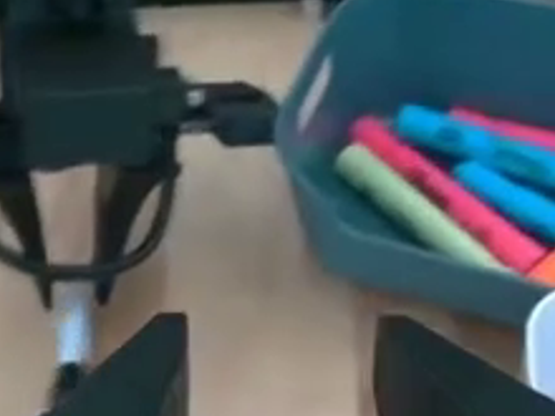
depth to the spot at pixel (442, 76)	43 cm
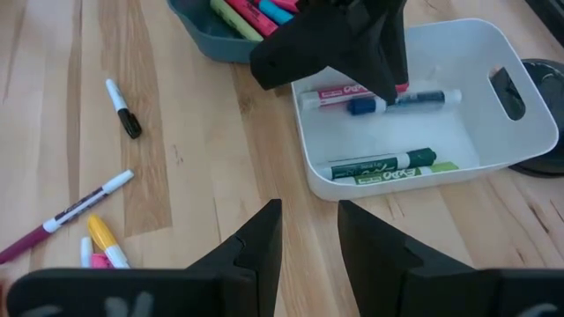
depth to the spot at pixel (512, 190)	28 cm
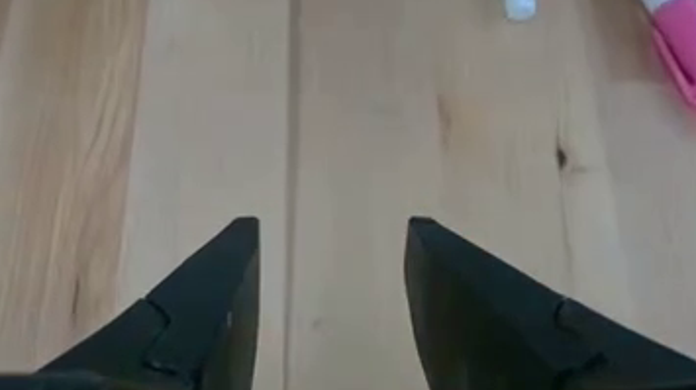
depth to the spot at pixel (420, 6)	20 cm
